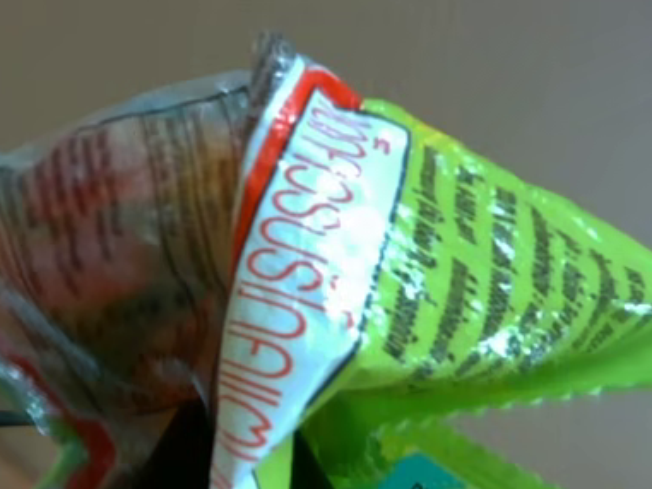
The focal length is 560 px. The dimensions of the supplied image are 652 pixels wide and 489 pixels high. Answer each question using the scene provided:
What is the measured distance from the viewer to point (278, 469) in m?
0.068

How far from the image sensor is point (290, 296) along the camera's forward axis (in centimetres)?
7.6

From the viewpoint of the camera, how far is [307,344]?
0.076m

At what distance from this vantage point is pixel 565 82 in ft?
0.871

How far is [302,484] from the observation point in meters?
0.065

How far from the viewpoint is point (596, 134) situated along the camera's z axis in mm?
279
